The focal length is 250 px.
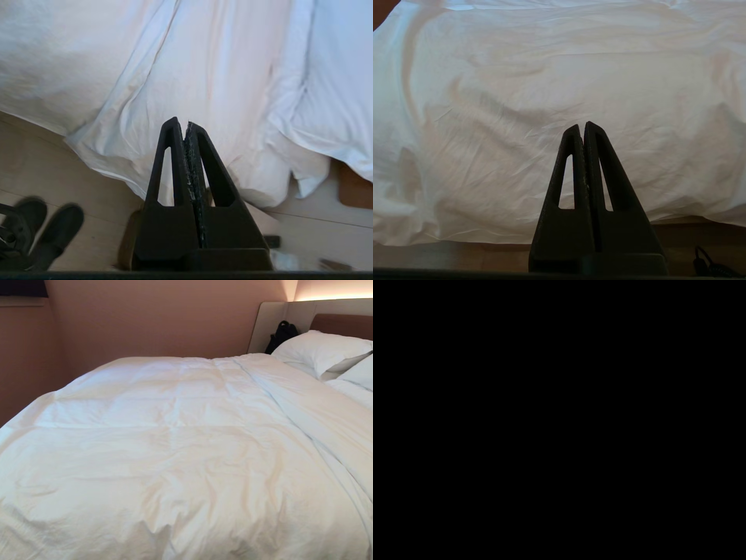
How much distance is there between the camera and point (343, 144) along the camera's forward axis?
0.796m

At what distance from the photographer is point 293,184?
3.693ft

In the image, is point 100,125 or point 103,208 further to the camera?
point 103,208

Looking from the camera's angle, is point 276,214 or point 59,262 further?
point 276,214

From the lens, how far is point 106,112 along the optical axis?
0.450 metres

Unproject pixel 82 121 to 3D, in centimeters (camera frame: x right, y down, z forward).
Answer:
(-19.8, -3.5, 46.2)

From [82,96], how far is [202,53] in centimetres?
24.4

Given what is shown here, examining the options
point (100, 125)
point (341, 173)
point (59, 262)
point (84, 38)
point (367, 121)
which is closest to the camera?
point (84, 38)

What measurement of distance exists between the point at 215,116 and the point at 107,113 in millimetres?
222

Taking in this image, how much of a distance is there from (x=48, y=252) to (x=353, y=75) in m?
1.137

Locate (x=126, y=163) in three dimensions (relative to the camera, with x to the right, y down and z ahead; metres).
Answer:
(-0.133, 0.052, 0.545)

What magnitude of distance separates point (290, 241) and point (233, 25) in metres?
0.902

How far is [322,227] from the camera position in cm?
101.9

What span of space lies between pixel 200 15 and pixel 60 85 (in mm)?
296

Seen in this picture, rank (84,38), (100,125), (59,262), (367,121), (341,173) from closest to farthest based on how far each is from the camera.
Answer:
(84,38)
(100,125)
(367,121)
(59,262)
(341,173)

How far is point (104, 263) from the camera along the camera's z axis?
1.035m

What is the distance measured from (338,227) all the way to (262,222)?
0.273 meters

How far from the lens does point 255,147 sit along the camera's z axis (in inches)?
31.13

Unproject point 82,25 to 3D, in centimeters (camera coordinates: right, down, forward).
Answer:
(-16.0, -17.6, 37.6)

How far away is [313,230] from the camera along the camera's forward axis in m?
1.033

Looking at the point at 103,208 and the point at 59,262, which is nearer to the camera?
the point at 59,262

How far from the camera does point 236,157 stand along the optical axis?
0.647 meters

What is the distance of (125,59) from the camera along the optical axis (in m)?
0.422
